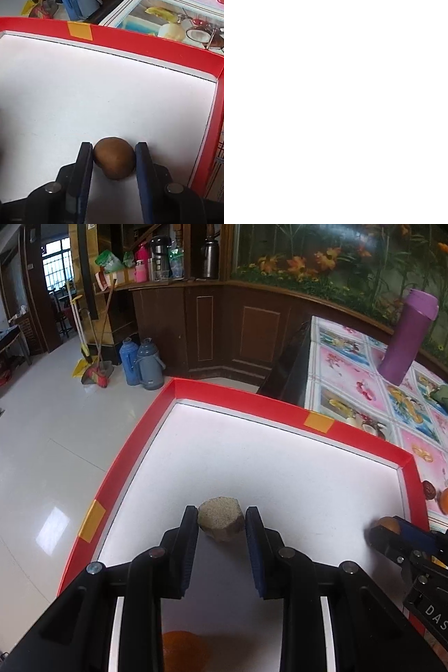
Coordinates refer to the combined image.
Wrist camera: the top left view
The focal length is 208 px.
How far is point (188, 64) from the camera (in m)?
0.147
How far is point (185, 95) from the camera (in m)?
0.145
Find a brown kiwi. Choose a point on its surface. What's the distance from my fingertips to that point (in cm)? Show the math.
Where the fingertips would meet: at (113, 154), depth ≈ 12.9 cm
Brown kiwi: at (114, 157), depth ≈ 11.2 cm
Forward = object depth - fingertip depth = 11.2 - 12.9 = -1.7 cm
Right of the fingertips ≈ 0.0 cm
Down from the fingertips ≈ -0.3 cm
Distance = √(forward² + right² + down²) = √((-1.7)² + 0.0² + (-0.3)²) = 1.7 cm
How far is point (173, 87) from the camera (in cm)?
15.0
